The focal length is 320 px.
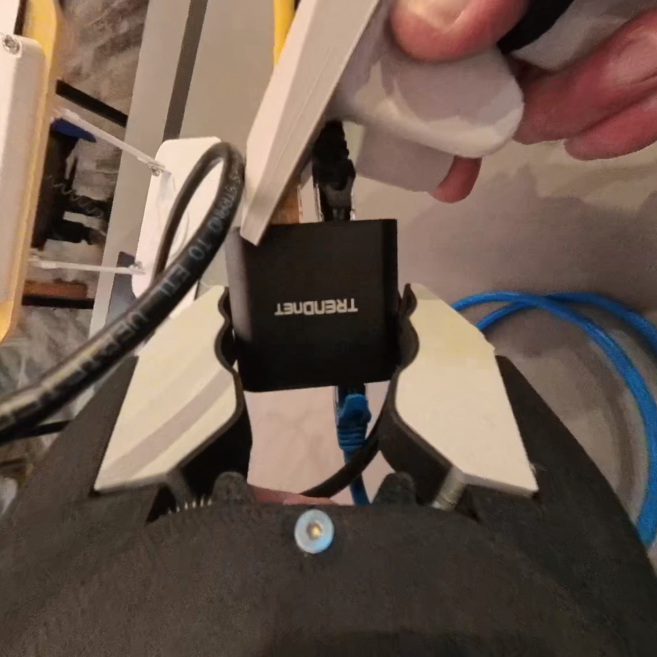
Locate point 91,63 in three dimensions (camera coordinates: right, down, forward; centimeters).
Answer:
(-201.2, -225.2, 248.7)

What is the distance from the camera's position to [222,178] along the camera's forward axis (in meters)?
0.079

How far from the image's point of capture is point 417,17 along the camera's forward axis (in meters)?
0.065

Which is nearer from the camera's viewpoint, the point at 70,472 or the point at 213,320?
the point at 70,472

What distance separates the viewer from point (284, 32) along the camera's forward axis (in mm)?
78

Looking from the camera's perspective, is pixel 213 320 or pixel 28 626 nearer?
pixel 28 626

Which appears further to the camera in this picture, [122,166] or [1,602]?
[122,166]

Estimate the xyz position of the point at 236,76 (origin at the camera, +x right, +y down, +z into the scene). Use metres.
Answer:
(-0.106, -0.287, 0.342)

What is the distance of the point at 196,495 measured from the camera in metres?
0.068

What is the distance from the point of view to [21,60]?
0.726 ft

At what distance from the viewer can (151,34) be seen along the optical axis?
1.511 feet

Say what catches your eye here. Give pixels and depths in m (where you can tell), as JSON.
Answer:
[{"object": "blue cord", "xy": [354, 419]}, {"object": "grey table", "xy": [552, 240], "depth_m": 0.181}, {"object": "thick black cord", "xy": [192, 244]}, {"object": "switch", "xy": [317, 301], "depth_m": 0.090}]

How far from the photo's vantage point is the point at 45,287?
214.1cm

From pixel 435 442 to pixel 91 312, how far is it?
2879 millimetres

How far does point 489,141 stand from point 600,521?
0.084 metres

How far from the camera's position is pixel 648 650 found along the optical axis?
45mm

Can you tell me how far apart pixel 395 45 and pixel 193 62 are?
0.469 m

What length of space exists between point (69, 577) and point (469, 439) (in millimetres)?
73
